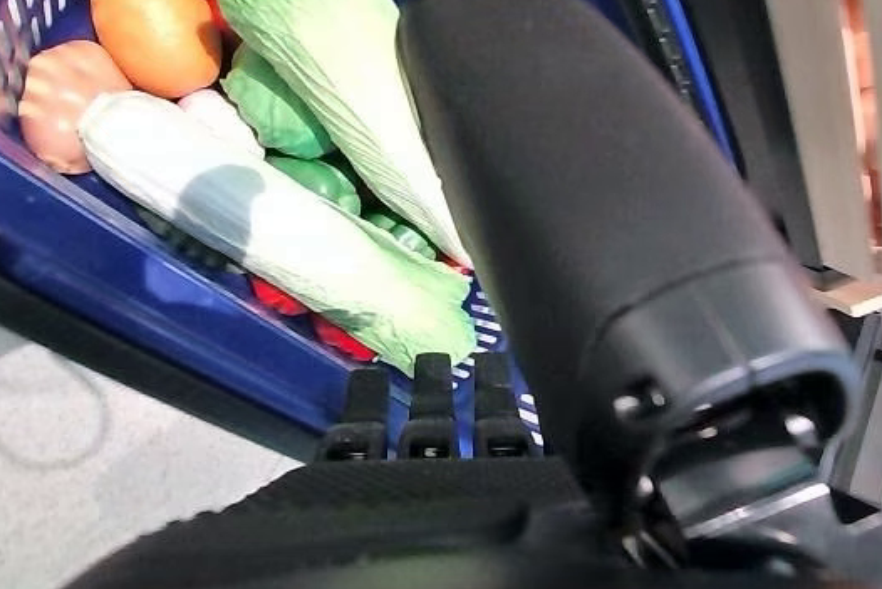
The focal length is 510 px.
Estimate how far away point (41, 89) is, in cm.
29.3
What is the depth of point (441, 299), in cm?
40.6
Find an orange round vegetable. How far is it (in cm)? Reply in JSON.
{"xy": [155, 24], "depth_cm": 31.4}
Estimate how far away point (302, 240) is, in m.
0.342
